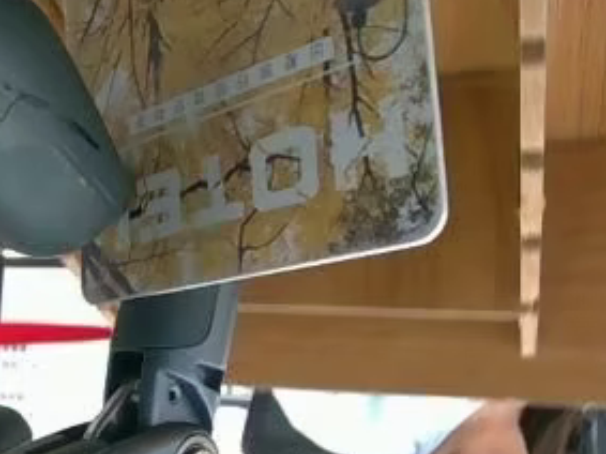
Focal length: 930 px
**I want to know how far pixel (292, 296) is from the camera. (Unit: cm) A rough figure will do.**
22 cm.

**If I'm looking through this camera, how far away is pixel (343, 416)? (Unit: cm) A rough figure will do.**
Looks like 87 cm.

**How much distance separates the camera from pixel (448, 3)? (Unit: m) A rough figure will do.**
Roughly 0.20 m.

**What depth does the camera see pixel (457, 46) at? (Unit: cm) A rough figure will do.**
Roughly 22 cm.

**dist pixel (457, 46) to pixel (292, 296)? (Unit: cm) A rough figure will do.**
7 cm

